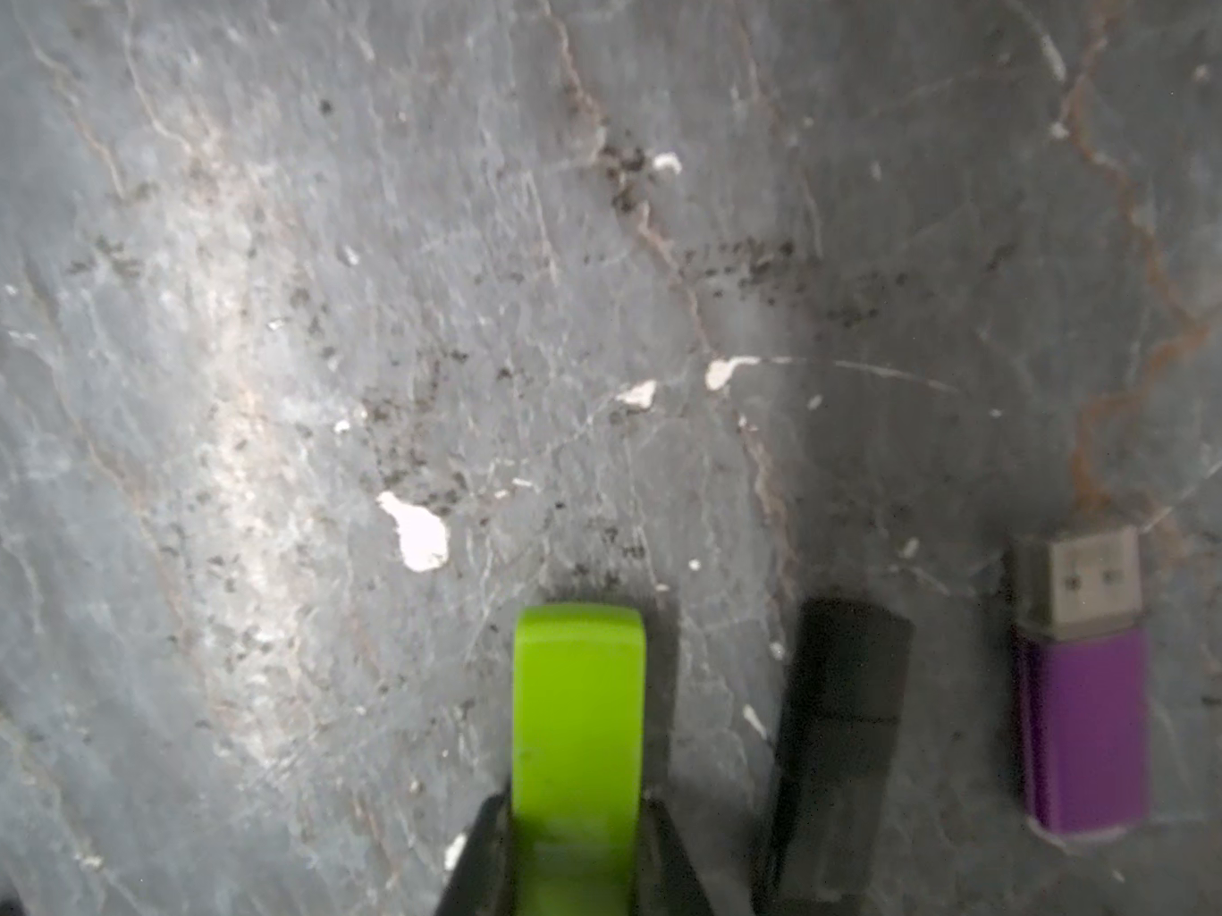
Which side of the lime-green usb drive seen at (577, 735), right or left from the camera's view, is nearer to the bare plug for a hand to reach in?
right
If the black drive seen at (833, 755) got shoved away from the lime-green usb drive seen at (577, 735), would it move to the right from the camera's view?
yes
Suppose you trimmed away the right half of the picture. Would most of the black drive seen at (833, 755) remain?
no
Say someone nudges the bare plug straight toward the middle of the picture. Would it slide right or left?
left
